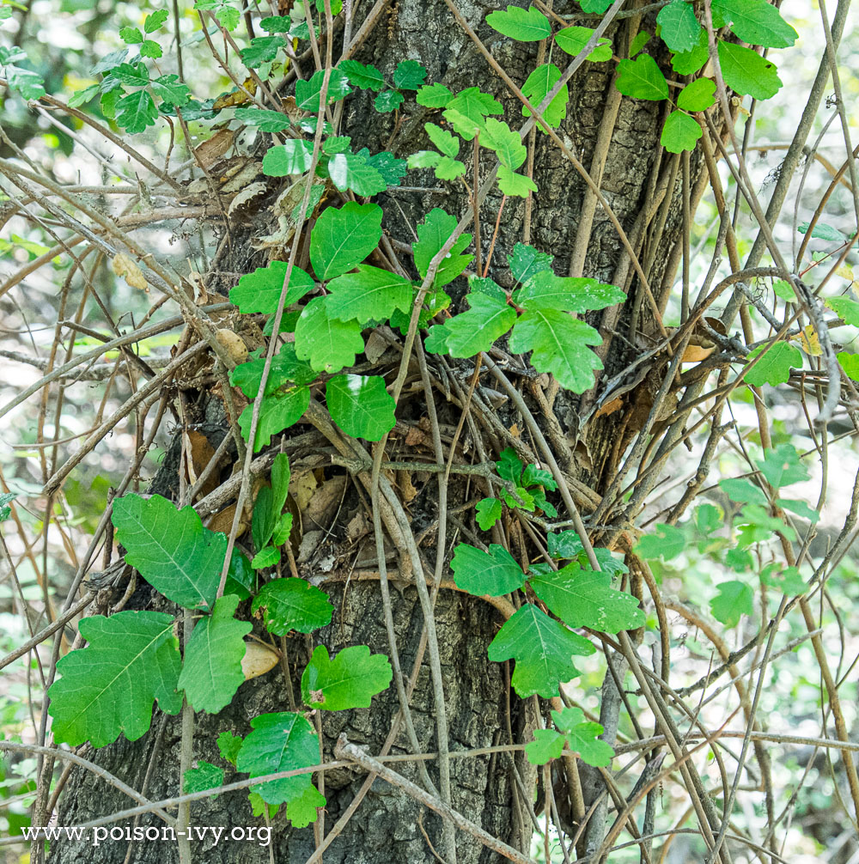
[request] Verify: width of the bright green leaflet located at 116,678 > 70 millimeters? Answer yes or no.
[reply] No.
[request] What's the distance to the bright green leaflet located at 116,678 from the camera position (millimetres)? No need to be exact.
[reply] It's 460 millimeters away.
